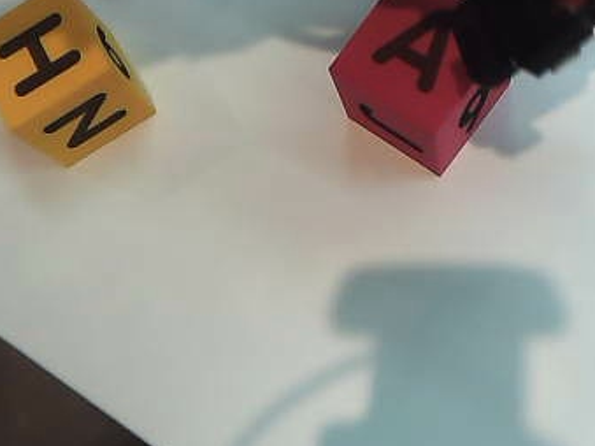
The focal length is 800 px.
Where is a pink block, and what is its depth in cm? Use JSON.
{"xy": [406, 88], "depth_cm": 29.6}
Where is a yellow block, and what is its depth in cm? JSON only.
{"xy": [58, 72], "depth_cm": 32.7}
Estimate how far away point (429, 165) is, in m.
0.334
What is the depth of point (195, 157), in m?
0.362
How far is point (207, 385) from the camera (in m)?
0.336
